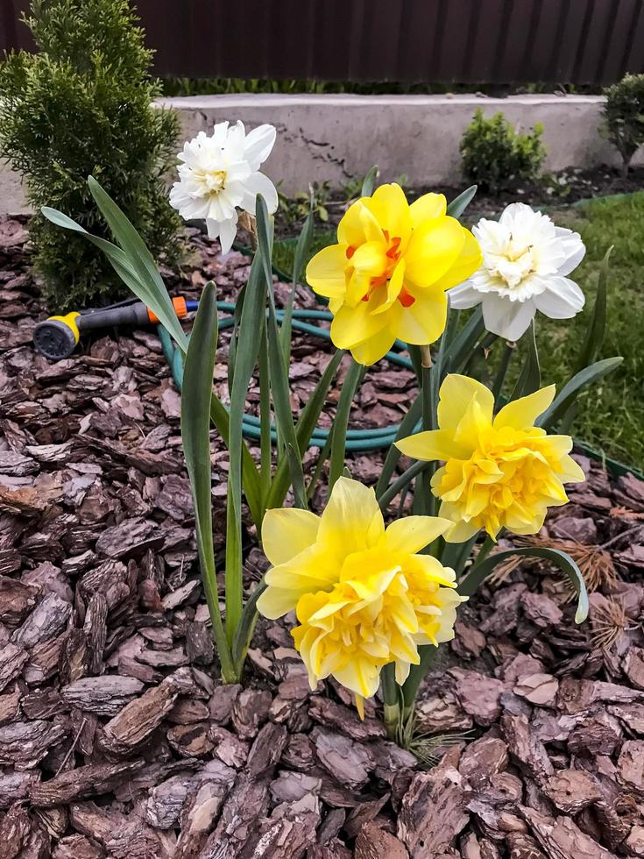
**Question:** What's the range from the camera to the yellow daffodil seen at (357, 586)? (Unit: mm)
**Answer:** 534

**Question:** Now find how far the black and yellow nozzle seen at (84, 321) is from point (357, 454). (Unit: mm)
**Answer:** 367

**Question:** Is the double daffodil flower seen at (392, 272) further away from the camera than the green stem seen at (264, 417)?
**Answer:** nope

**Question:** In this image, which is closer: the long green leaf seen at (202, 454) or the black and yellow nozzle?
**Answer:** long green leaf

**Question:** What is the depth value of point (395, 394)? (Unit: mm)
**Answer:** 1174

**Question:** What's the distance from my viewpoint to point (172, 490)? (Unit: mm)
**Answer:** 938

